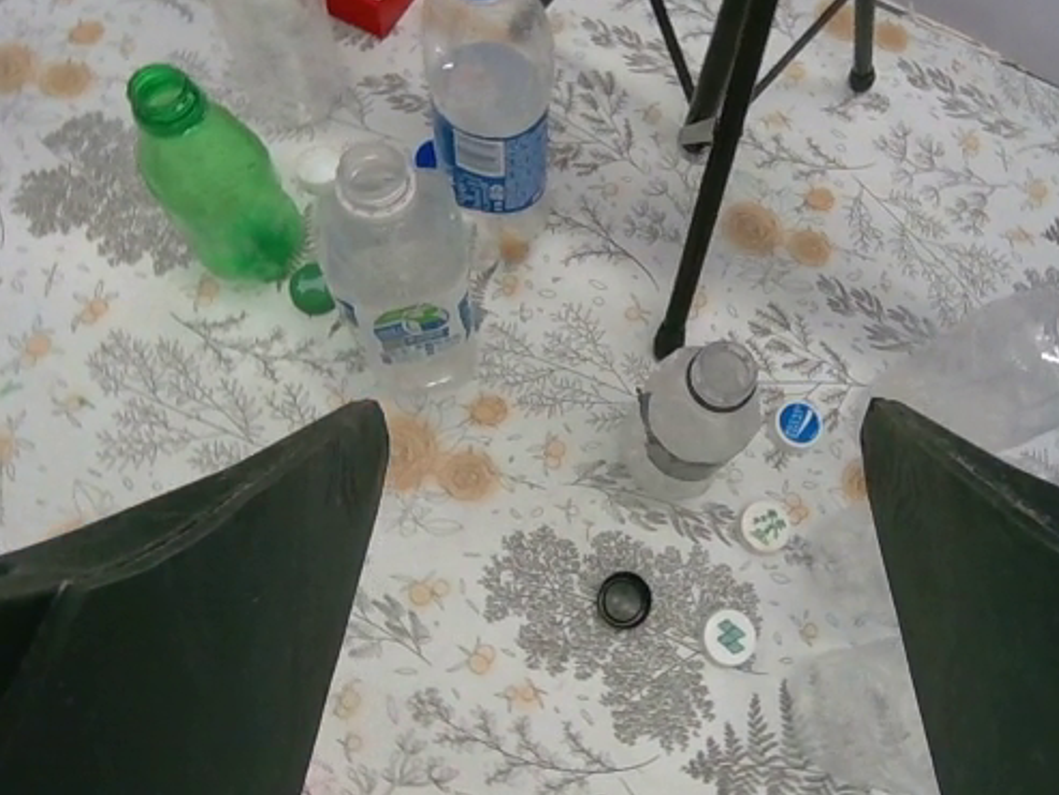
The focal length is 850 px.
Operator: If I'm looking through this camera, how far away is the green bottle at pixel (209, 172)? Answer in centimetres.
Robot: 40.1 centimetres.
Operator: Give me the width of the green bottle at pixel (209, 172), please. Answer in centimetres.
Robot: 5.6 centimetres.
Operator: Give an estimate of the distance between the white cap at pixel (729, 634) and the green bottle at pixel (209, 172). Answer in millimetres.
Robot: 352 millimetres.
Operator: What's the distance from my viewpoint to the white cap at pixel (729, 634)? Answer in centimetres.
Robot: 45.0 centimetres.
